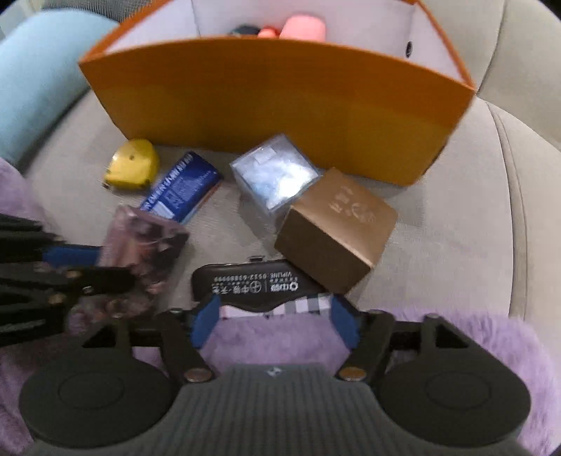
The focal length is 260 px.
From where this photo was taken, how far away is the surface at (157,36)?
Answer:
19.3 centimetres
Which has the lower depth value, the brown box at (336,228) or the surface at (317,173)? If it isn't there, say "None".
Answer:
the brown box at (336,228)
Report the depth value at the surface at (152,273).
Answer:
15.1 centimetres
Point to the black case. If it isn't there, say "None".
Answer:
(252,284)
